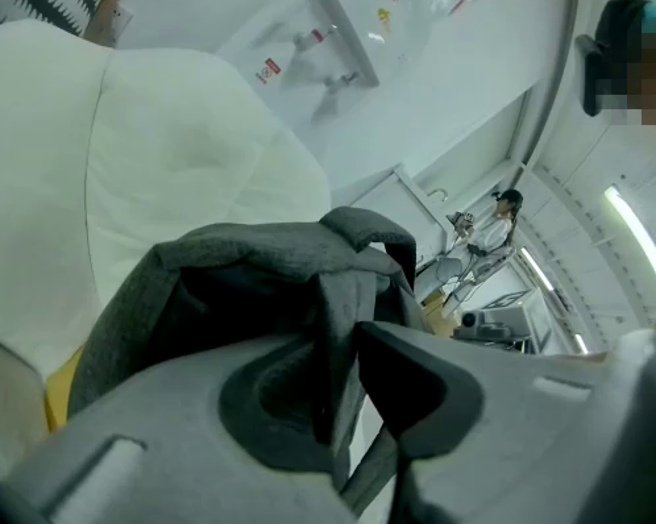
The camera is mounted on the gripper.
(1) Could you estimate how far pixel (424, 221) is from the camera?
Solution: Pixel (424, 221) sits about 96.6 cm away.
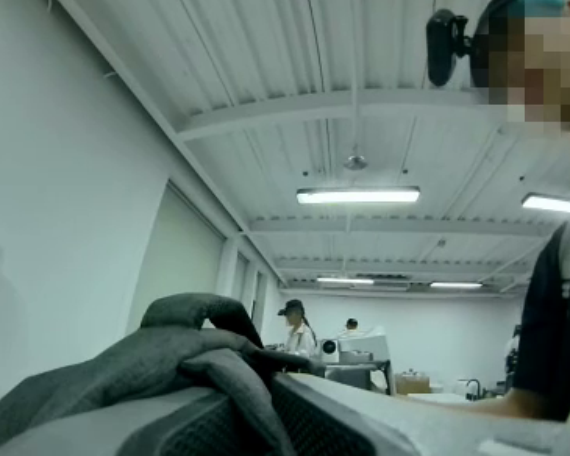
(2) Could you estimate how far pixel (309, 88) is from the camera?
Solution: Pixel (309, 88) sits about 165.2 cm away.
